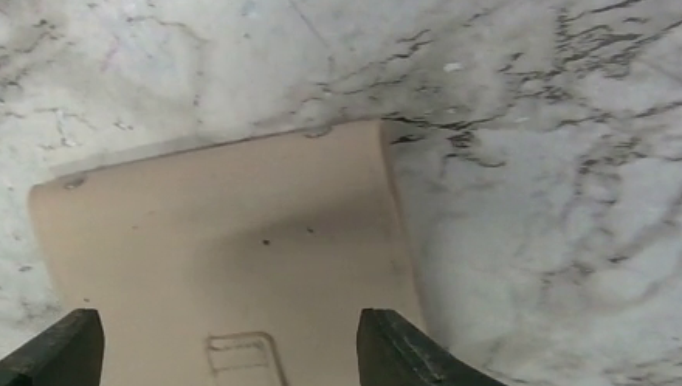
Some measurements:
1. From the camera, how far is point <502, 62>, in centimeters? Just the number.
16.4
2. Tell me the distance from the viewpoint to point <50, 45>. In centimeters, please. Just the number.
18.2
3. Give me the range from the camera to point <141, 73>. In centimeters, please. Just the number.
18.0
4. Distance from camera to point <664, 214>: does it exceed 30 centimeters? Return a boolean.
False
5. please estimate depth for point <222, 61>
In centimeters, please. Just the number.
17.5
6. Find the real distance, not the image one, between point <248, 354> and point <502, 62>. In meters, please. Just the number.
0.104
